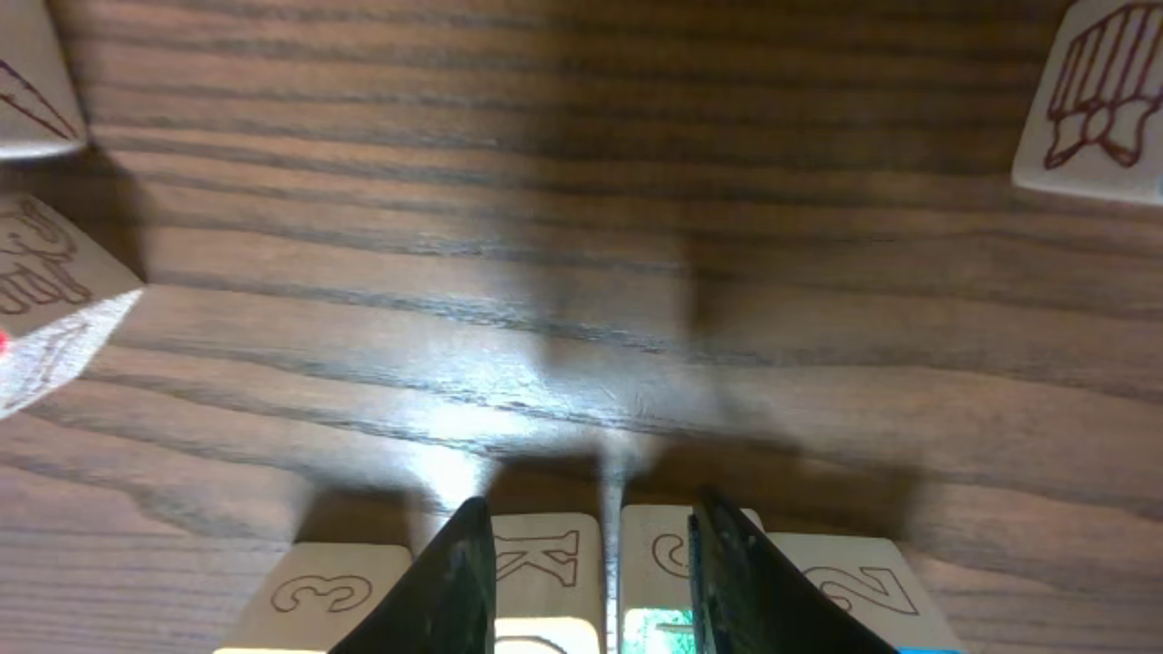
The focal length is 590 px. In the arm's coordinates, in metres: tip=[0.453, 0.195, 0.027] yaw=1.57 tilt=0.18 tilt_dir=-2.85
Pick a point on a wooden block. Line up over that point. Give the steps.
Wooden block: at (329, 582)
Where the gripper would land: (584, 448)
Error right in the image ≈ -0.054 m
Error up in the image ≈ -0.028 m
Image right, in the arm's axes = (cos(yaw), sin(yaw)) = (cos(1.57), sin(1.57)) = (0.001, 1.000)
Image up, in the arm's axes = (-sin(yaw), cos(yaw)) = (-1.000, 0.001)
Move = error right × image right + error up × image up = -0.054 × (0.001, 1.000) + (-0.028) × (-1.000, 0.001) = (0.028, -0.054) m
New position = tip + move = (0.453, 0.195) + (0.028, -0.054) = (0.481, 0.141) m
Distance to move = √(0.028² + (-0.054)²) = 0.061 m
Lined up already (within 0.02 m)? 0.061 ≥ 0.02, so no
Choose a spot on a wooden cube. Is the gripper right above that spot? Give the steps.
Wooden cube: at (551, 580)
Where the gripper would land: (584, 448)
Error right in the image ≈ -0.005 m
Error up in the image ≈ -0.019 m
Image right, in the arm's axes = (cos(yaw), sin(yaw)) = (cos(1.57), sin(1.57)) = (0.001, 1.000)
Image up, in the arm's axes = (-sin(yaw), cos(yaw)) = (-1.000, 0.001)
Move = error right × image right + error up × image up = -0.005 × (0.001, 1.000) + (-0.019) × (-1.000, 0.001) = (0.019, -0.005) m
New position = tip + move = (0.453, 0.195) + (0.019, -0.005) = (0.472, 0.190) m
Distance to move = √(0.019² + (-0.005)²) = 0.01965 m
Lined up (within 0.02 m)? 0.01965 < 0.02, so yes
